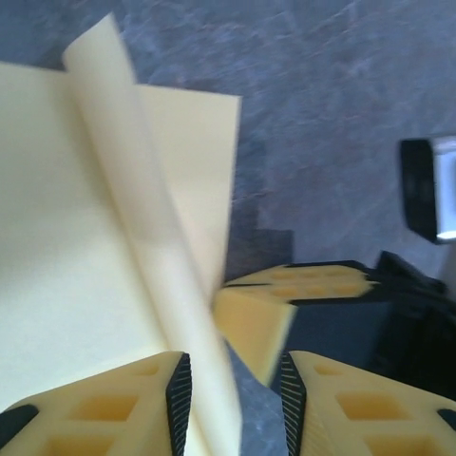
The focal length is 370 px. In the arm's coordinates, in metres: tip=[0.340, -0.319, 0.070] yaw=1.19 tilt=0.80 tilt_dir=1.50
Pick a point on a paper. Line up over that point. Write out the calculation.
Paper: at (52, 287)
Where the gripper would land: (121, 299)
Gap right in the picture ~ -0.023 m
Gap up in the picture ~ 0.011 m
Picture right, in the arm's axes = (cos(yaw), sin(yaw)) = (cos(1.19), sin(1.19)) = (0.372, 0.928)
Picture up, in the arm's axes = (-sin(yaw), cos(yaw)) = (-0.928, 0.372)
Move = gap right * picture right + gap up * picture up = -0.023 * (0.372, 0.928) + 0.011 * (-0.928, 0.372) = (-0.019, -0.017) m
Goal = tip + move = (0.340, -0.319) + (-0.019, -0.017) = (0.321, -0.336) m
Length of the move = sqrt((-0.019)**2 + (-0.017)**2) = 0.025 m
Lined up before the move (within 0.02 m)? 0.025 >= 0.02, so no
